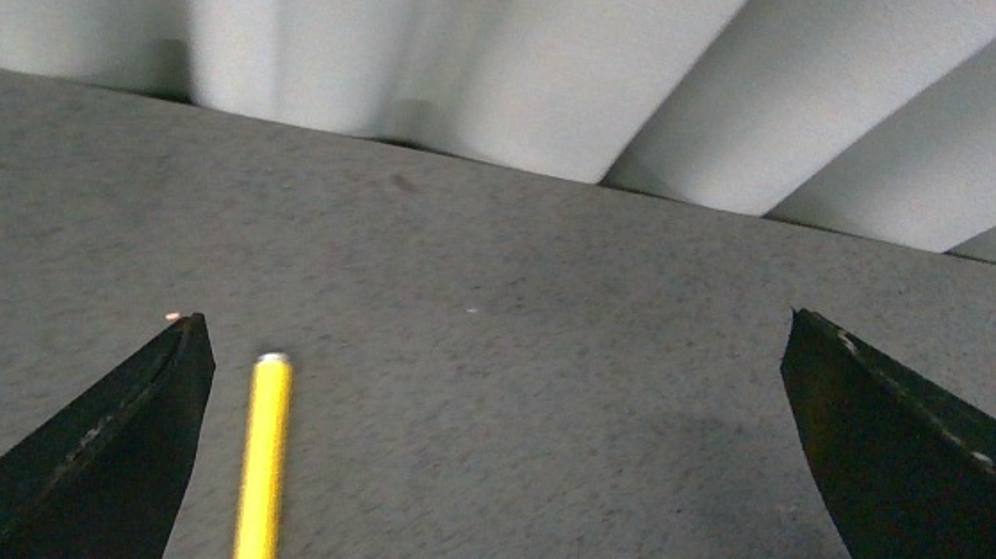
What is the two-direction offset between the gripper axis and the yellow pen at pixel <257, 527>? 81 millimetres left, 208 millimetres down
From the tips of the fingers, how far forward along the approach axis is the yellow pen at pixel <257, 527>? 114 millimetres
